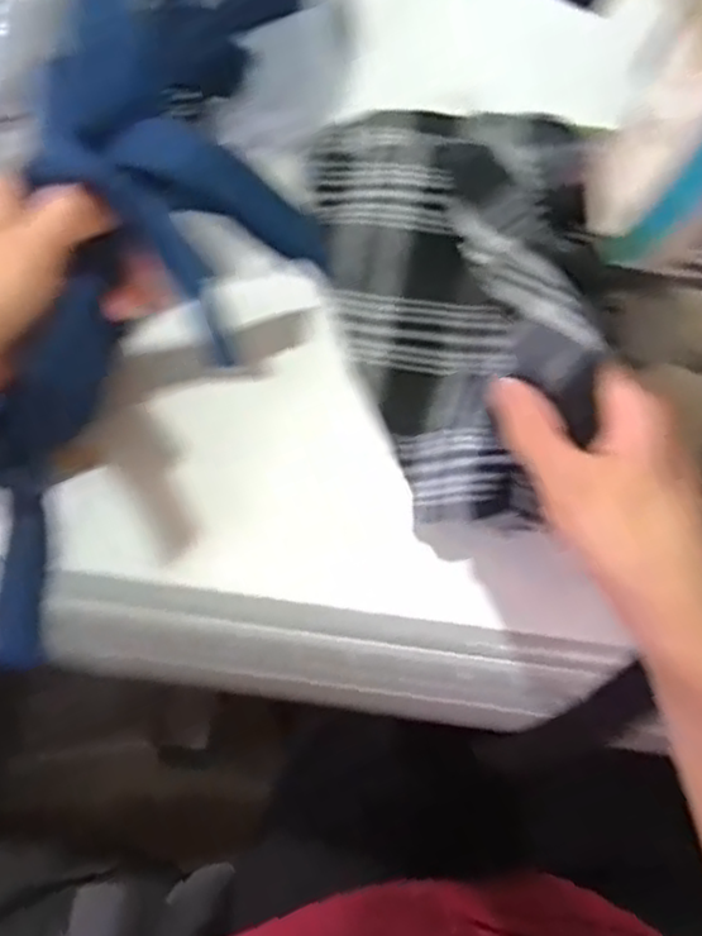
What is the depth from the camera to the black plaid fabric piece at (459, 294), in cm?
40.4
